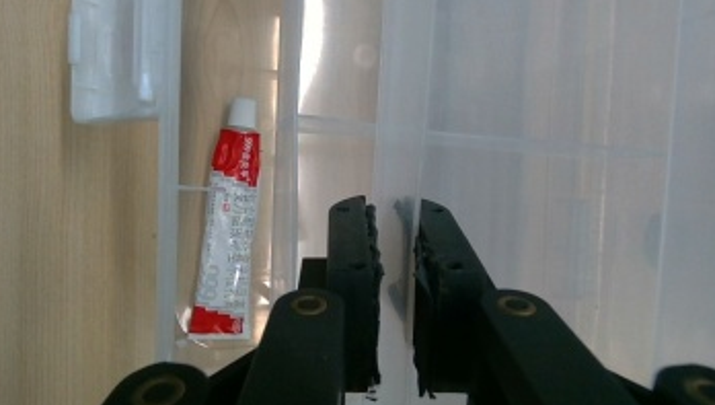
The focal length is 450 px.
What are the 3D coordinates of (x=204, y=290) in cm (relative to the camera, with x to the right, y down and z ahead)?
(-8.1, 4.7, 23.4)

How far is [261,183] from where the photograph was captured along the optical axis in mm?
250

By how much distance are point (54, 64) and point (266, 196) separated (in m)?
0.122

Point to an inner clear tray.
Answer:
[403,114]

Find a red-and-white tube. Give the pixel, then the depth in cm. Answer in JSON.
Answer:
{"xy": [227, 237], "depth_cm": 23.4}

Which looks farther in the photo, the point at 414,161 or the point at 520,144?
the point at 520,144

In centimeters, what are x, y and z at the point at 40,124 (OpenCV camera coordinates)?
(-15.4, -3.8, 21.1)

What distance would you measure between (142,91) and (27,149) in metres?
0.109

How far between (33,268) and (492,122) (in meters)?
0.223

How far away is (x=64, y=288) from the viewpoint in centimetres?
21.6

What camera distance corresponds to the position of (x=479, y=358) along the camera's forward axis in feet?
0.240

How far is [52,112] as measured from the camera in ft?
0.698

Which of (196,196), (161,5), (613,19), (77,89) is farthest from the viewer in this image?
(196,196)

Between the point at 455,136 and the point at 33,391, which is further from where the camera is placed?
the point at 33,391

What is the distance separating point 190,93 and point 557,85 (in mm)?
182

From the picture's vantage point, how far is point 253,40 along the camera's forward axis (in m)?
0.251

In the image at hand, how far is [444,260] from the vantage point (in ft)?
0.268

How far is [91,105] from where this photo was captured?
17.3 cm

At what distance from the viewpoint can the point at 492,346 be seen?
67 millimetres
